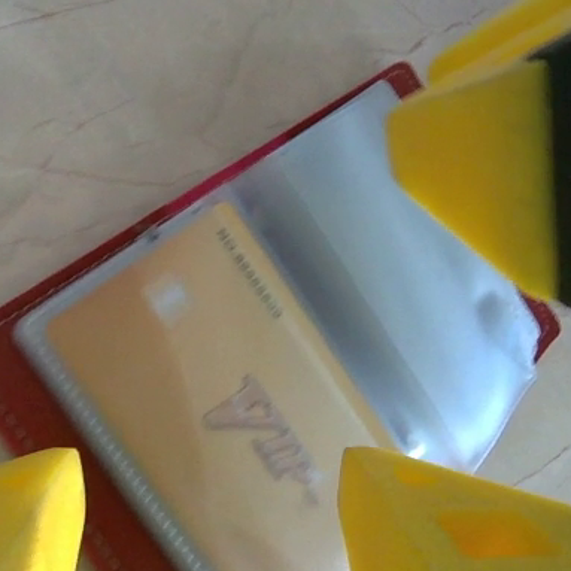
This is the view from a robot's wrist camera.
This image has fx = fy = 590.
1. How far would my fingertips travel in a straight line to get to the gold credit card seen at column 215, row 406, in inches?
1.4 inches
